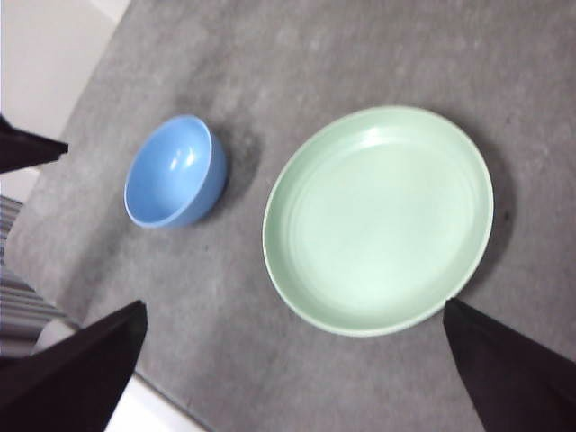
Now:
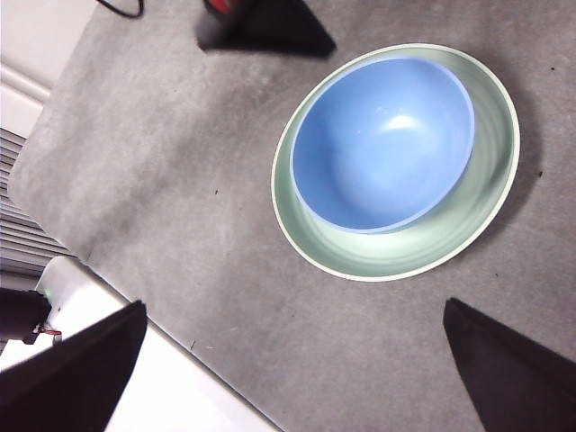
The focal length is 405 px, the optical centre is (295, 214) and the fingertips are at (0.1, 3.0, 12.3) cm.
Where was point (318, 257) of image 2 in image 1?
[307, 309]
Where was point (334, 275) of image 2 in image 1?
[324, 326]
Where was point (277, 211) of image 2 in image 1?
[265, 264]
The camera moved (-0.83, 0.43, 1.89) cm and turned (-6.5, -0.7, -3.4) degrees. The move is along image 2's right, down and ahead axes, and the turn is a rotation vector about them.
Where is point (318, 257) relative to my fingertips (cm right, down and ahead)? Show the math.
Same point in image 1: (307, 309)
Lens distortion: small
Corrected for the turn = (307, 309) rotated by (6.5, 0.7, 3.4) degrees = (307, 262)
Disparity in x = 307 - 318 = -11 px
Pixels from centre = 307 - 295 = 12 px
Depth = (focal length * move right - pixels from centre * move ahead) / disparity = (405 * (-0.83) - 12 * 1.89) / (-11) = (-336.15 - 22.68) / (-11) = -358.83 / (-11) = 32.6 cm
Right of the camera = (x - centre x) * depth / focal length = (318 - 295) * 32.6 / 405 = 1.9 cm
Down from the camera = (y - centre y) * depth / focal length = (257 - 214) * 32.6 / 405 = 3.5 cm
Offset = (right, down, depth) - fingertips = (1.9, 3.5, 32.6) - (0.1, 3.0, 12.3) = (1.8, 0.5, 20.3) cm
Between the fingers? no
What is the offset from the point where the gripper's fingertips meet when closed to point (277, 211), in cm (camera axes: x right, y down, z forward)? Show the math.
Same point in image 1: (265, 264)
Lens distortion: small
Corrected for the turn = (265, 264) rotated by (6.5, 0.7, 3.4) degrees = (269, 216)
Disparity in x = 269 - 277 = -8 px, too small to triangulate
Depth ≈ 35.0 cm
Right of the camera = (x - centre x) * depth / focal length = (277 - 295) * 35.0 / 405 = -1.6 cm
Down from the camera = (y - centre y) * depth / focal length = (211 - 214) * 35.0 / 405 = -0.3 cm
Offset = (right, down, depth) - fingertips = (-1.6, -0.3, 35.0) - (0.1, 3.0, 12.3) = (-1.7, -3.3, 22.7) cm
Between the fingers? no
